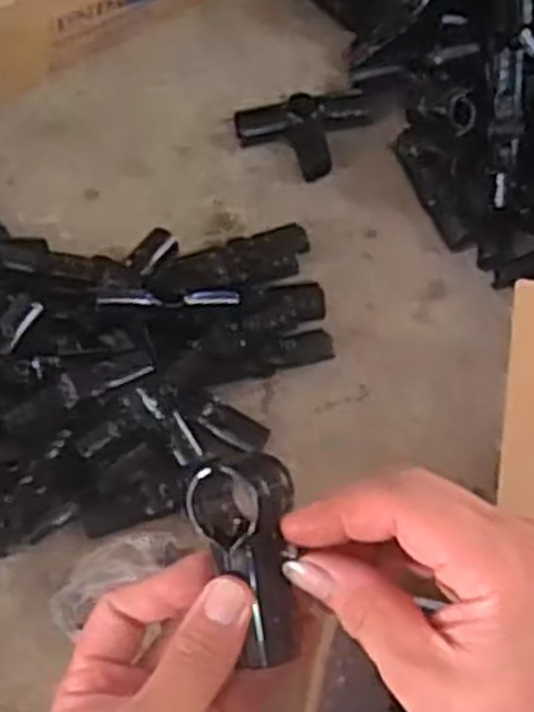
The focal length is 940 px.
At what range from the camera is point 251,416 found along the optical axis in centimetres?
87.1

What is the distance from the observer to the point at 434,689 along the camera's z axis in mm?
313

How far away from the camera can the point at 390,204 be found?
3.254 feet

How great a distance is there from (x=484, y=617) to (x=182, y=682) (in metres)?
0.11

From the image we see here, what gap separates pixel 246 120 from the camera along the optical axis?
1008 millimetres

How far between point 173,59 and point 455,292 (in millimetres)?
396

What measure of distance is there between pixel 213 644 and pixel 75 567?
1.576ft

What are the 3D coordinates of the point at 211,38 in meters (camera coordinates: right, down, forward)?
(-0.062, -0.334, 1.086)

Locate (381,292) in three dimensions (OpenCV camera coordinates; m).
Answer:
(0.109, -0.057, 0.931)

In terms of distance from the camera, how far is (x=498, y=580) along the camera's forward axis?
306mm

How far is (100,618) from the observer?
1.212 feet

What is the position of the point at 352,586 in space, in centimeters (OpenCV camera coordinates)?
(3.1, 8.4, 33.7)

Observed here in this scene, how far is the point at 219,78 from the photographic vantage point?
3.425 feet

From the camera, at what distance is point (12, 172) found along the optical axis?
3.276ft

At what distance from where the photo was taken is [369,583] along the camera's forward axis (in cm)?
33.5

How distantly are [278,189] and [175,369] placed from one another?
0.25 metres
